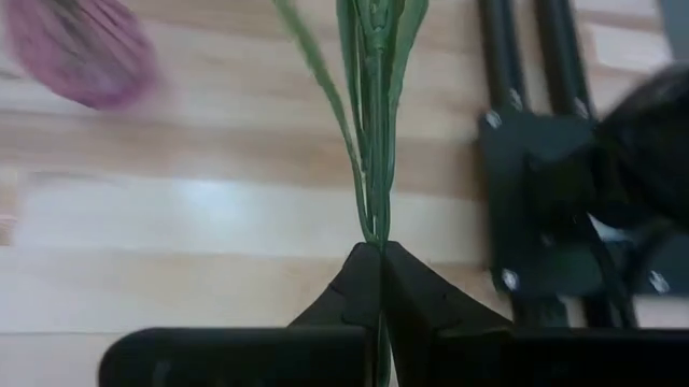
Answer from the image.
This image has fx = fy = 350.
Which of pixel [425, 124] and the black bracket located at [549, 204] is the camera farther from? Pixel [425, 124]
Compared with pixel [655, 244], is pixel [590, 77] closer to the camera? Nope
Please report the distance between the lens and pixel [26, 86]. Roughly 20.8 centimeters
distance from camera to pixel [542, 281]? Roughly 21.2 centimeters
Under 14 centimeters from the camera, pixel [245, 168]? Nope
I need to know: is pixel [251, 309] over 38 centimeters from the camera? Nope
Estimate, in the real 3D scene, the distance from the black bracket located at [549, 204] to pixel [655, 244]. Roughly 9.9 centimeters
